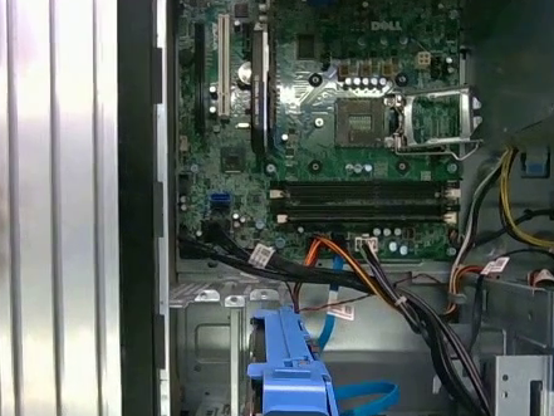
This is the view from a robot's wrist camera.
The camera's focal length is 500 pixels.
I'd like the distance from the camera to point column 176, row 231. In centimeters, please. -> Approximately 42.7 centimeters
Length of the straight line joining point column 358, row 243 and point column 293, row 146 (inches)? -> Approximately 4.0 inches
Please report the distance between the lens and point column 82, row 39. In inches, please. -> Approximately 18.1 inches
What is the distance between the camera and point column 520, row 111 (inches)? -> Approximately 14.0 inches
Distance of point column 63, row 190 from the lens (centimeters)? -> Approximately 45.3 centimeters
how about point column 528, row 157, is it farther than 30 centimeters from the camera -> Yes
